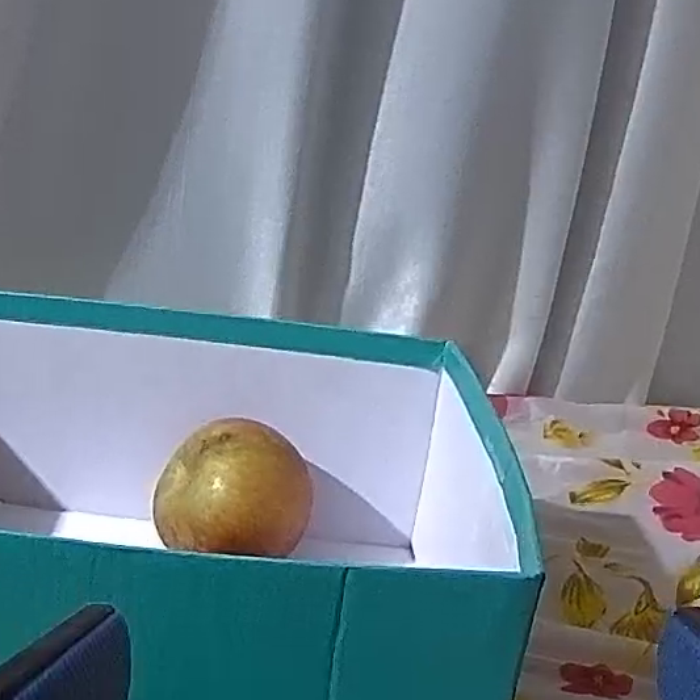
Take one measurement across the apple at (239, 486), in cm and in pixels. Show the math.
True size ≈ 7.0 cm
Opposite edges: (157, 481), (315, 492)
Apparent size = √((315 - 157)² + (492 - 481)²) = 158 px
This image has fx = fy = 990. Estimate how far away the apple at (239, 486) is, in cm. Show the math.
Depth = focal length × true size / apparent size = 990 × 7.0 / 158 = 43.9 cm
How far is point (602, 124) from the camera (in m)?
0.610
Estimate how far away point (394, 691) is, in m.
0.265
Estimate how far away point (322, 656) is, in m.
0.259
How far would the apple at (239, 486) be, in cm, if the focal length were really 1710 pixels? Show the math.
Depth = focal length × true size / apparent size = 1710 × 7.0 / 158 = 75.8 cm
